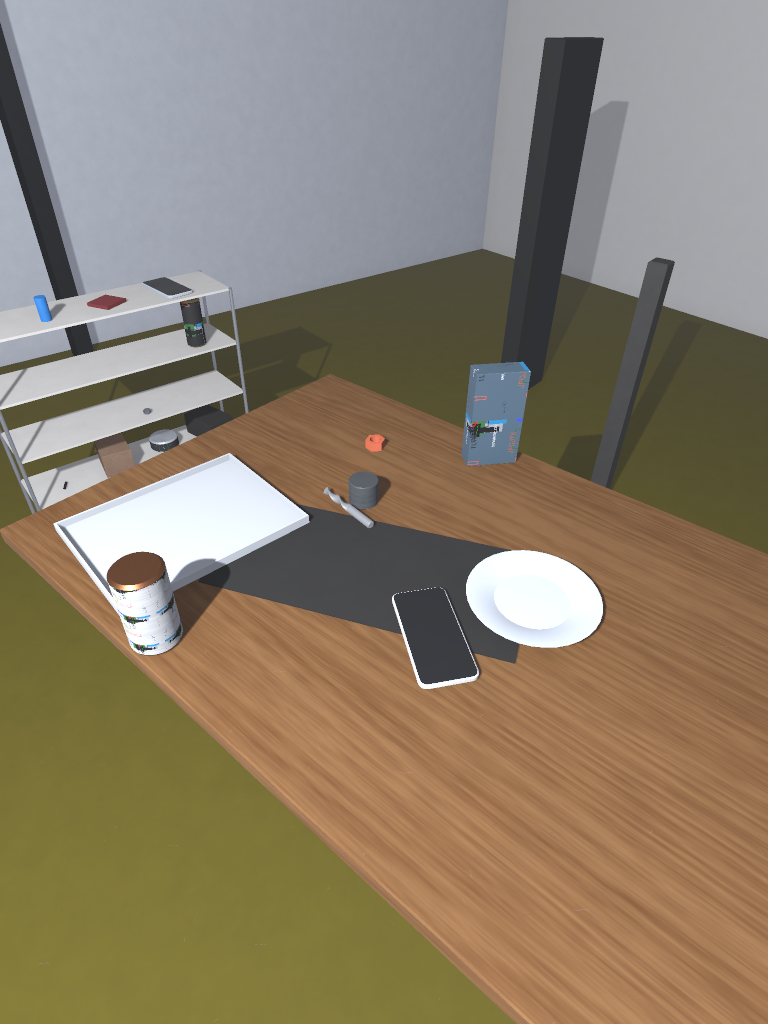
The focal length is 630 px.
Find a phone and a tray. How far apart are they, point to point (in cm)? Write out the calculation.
Phone: pixel (434, 638), depth ≈ 80.6 cm
Tray: pixel (183, 522), depth ≈ 99.2 cm
Difference across the image ≈ 40.7 cm
Depth difference = 99.2 - 80.6 = 18.6 cm
Distance = √(difference across the image² + depth difference²) = √(40.7² + 18.6²) = 44.7 cm
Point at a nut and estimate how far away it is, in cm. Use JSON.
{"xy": [375, 443], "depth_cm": 116.2}
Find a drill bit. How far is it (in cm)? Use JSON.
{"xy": [350, 509], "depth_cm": 101.0}
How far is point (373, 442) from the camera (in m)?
1.165
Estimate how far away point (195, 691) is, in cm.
75.0
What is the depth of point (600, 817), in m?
0.638
